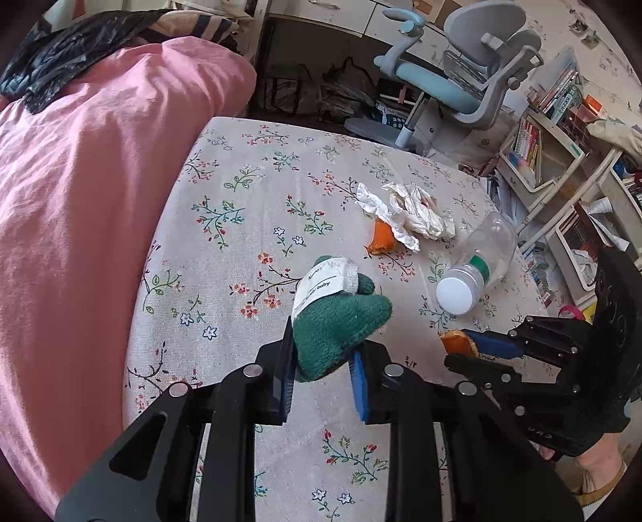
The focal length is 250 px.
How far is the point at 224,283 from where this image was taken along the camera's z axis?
0.164 m

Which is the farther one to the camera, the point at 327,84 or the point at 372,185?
the point at 327,84

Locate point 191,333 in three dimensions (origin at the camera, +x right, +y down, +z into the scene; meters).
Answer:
(-0.081, 0.046, 0.138)

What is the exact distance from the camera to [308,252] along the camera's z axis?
201 millimetres

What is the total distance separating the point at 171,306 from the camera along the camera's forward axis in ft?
0.462

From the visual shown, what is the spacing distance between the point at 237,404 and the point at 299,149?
0.916 ft

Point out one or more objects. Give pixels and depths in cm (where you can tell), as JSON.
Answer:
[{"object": "green knitted sock", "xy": [337, 321], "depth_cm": 8.6}, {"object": "floral table", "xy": [225, 249], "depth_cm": 17.8}, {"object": "pink bed", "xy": [80, 181]}]

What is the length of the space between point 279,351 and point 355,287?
39mm

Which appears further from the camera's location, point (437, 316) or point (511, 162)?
point (511, 162)

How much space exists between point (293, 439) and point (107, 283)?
0.159 meters

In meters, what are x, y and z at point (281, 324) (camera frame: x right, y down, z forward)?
(-0.026, 0.042, 0.161)

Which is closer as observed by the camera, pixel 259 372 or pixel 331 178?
pixel 259 372

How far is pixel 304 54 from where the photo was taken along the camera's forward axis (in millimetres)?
1114

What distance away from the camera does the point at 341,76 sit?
117.7cm

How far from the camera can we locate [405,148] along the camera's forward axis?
0.899m

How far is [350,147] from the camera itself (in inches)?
12.42

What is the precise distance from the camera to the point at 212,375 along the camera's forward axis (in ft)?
0.418

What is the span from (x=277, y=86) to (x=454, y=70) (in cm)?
90.6
